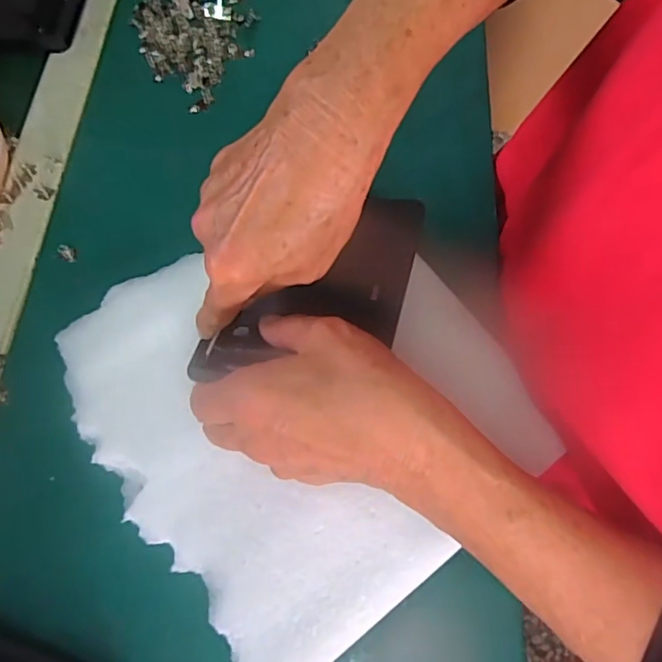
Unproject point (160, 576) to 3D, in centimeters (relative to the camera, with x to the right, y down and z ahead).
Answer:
(-8.5, 12.3, 29.2)

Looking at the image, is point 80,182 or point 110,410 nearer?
point 110,410

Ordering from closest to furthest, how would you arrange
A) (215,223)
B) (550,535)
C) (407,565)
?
(550,535)
(215,223)
(407,565)

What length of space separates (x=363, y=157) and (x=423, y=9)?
6.5 cm

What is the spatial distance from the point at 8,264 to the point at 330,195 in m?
0.247

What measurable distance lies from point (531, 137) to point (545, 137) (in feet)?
0.079

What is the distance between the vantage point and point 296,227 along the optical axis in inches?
9.45

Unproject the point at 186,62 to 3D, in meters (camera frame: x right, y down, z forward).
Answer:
(-0.110, -0.208, 0.418)

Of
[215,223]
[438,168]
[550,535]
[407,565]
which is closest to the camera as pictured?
[550,535]

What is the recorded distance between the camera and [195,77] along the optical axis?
41.3 centimetres

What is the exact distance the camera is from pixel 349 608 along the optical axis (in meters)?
0.283

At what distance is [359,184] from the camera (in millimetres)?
235

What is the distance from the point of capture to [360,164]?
23.1cm

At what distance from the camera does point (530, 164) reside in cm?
32.3

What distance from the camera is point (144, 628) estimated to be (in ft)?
0.942

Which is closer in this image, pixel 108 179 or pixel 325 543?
pixel 325 543

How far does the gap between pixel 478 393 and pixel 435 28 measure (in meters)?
0.198

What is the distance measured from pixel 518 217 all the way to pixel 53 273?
0.300 m

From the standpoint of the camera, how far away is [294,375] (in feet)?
0.811

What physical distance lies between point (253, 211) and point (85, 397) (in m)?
0.161

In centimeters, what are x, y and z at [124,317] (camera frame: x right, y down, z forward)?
(-12.3, -1.0, 33.6)

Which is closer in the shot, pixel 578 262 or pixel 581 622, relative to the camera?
pixel 581 622

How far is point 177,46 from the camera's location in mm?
422
